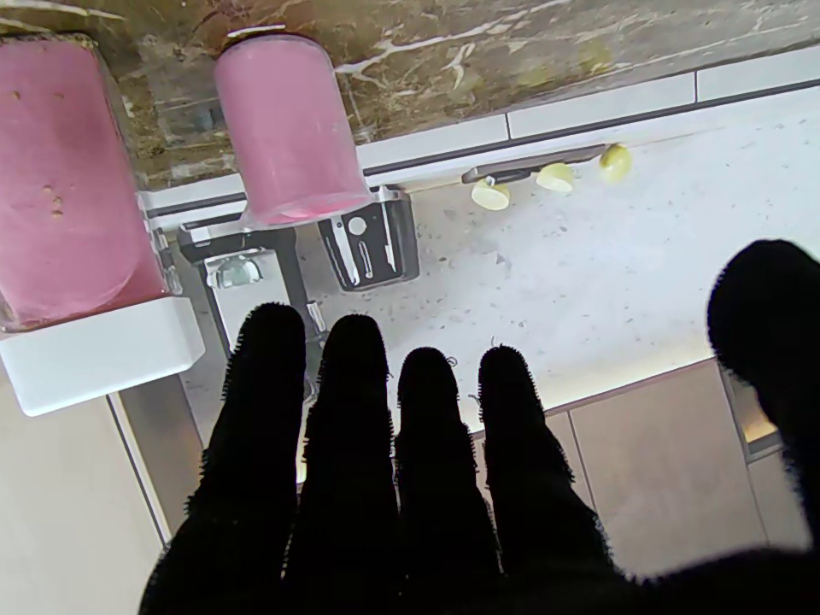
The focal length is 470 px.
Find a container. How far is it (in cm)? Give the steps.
Position in the image: (278, 92)
Endpoints: (231, 139), (345, 116)
Size in the image = √((345 − 231)² + (139 − 116)²) = 116 px
True size ≈ 5.6 cm
Distance from the camera = focal length × true size ÷ size in the image = 470 × 5.6 ÷ 116 = 22.7 cm
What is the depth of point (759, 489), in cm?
64.3
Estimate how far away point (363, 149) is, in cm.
50.6
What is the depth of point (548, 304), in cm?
59.0
